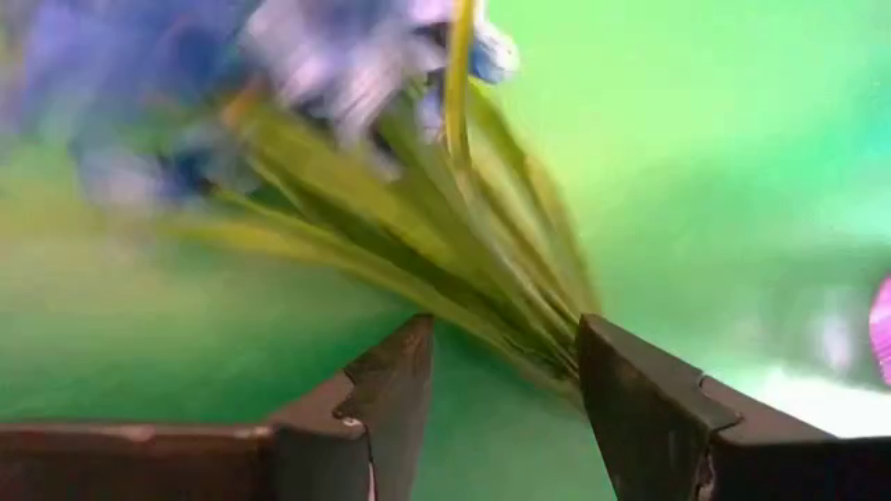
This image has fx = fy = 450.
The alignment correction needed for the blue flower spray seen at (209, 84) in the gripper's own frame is 6 cm left and 6 cm up.
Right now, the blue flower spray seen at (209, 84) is 9 cm from the gripper tips.
